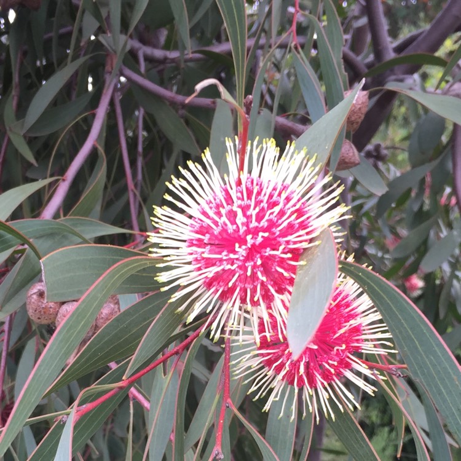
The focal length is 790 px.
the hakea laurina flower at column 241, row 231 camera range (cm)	24.2
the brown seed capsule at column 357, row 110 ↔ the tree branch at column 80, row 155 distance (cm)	11.3
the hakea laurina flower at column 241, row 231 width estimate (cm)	6.2
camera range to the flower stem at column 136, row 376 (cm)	25.4
